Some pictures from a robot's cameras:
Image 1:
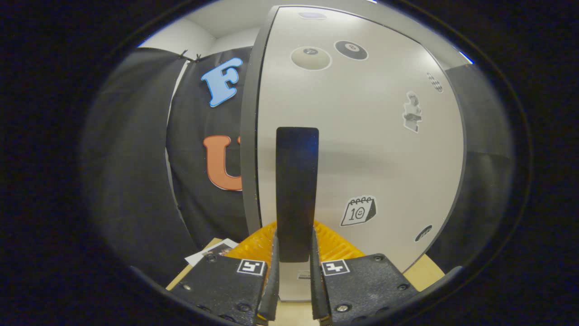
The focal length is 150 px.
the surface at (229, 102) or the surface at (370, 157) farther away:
The surface at (229, 102).
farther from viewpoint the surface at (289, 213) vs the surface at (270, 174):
The surface at (270, 174).
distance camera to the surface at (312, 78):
5.8 inches.
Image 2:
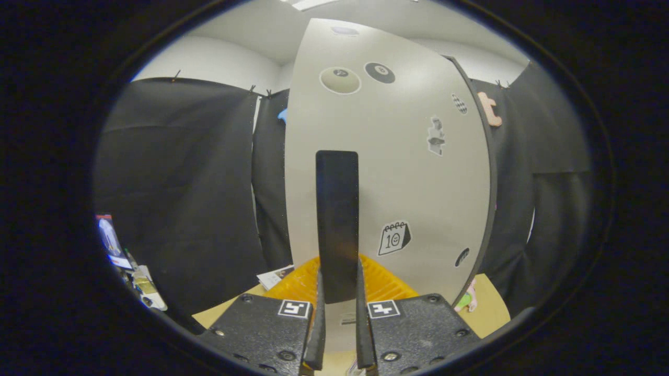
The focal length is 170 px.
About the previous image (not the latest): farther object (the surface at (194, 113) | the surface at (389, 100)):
The surface at (194, 113).
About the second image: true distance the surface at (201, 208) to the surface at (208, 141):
17.1 inches.
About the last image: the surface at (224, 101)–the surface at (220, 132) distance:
10.1 inches.
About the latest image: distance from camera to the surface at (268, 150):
39.5 inches.
